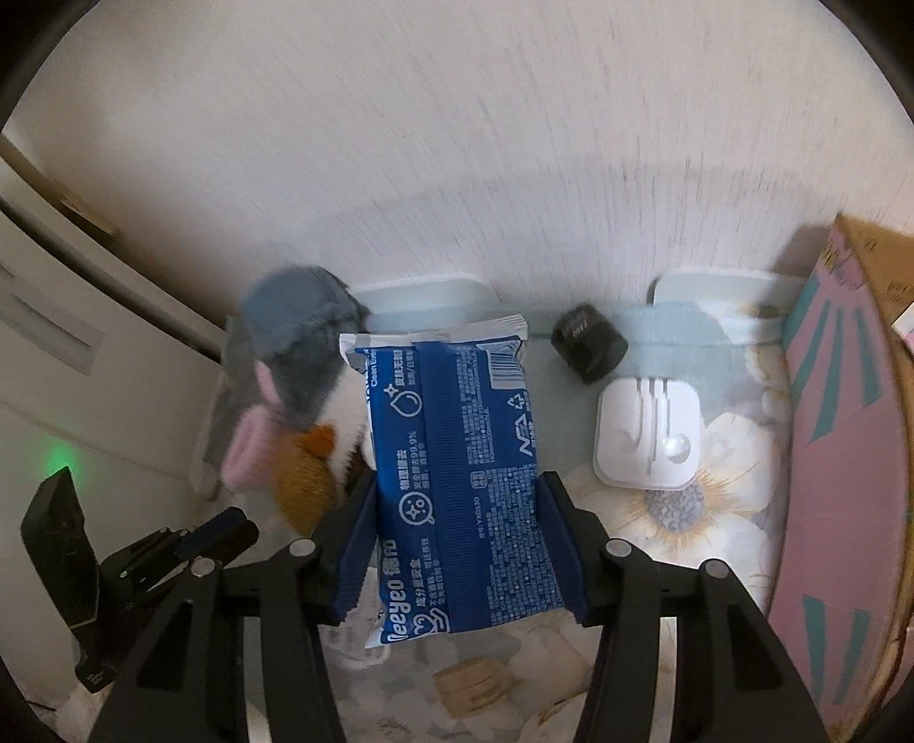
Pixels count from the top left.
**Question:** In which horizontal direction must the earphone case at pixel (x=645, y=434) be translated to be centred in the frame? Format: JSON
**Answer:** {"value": "left"}

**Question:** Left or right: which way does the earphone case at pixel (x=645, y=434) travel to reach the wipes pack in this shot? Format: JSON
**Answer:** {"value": "left"}

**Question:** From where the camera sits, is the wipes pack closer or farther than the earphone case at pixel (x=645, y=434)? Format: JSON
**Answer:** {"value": "closer"}

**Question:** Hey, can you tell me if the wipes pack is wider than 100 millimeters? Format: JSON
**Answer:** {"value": false}

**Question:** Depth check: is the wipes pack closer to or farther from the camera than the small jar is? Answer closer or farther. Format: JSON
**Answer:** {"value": "closer"}

